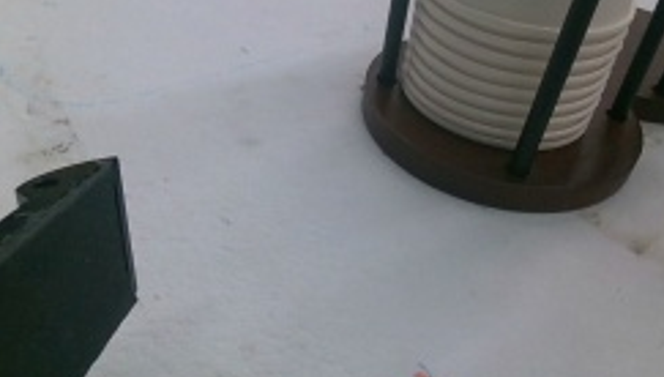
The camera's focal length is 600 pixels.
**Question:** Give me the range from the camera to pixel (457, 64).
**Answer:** It's roughly 19.0 cm from the lens.

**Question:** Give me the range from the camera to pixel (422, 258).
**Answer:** It's roughly 17.3 cm from the lens.

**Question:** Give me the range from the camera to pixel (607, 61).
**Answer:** It's roughly 18.8 cm from the lens.

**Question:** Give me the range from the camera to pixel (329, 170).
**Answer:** It's roughly 20.1 cm from the lens.

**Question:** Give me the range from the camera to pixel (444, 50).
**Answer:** It's roughly 19.2 cm from the lens.

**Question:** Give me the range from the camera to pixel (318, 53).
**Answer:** It's roughly 26.5 cm from the lens.

